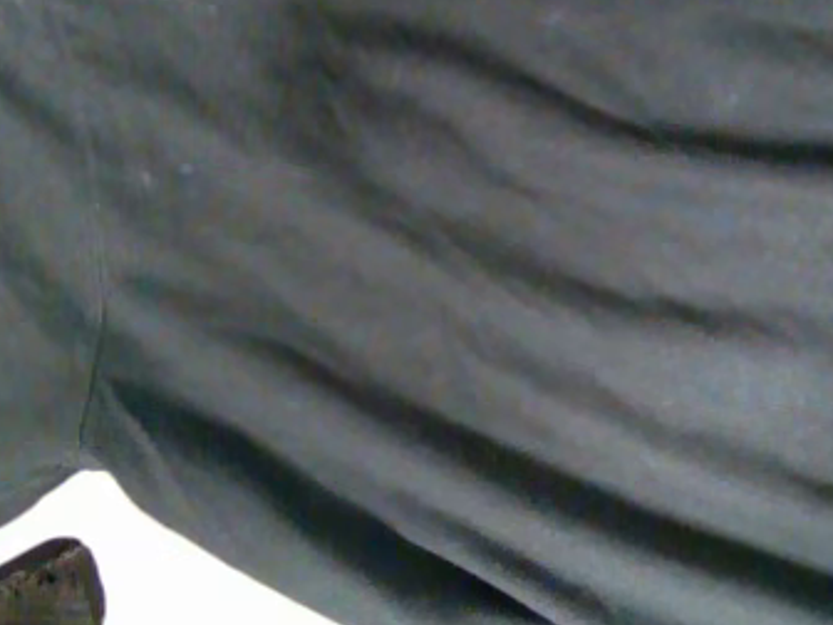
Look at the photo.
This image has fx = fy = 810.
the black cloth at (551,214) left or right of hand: right
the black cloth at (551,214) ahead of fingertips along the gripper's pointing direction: 15 cm
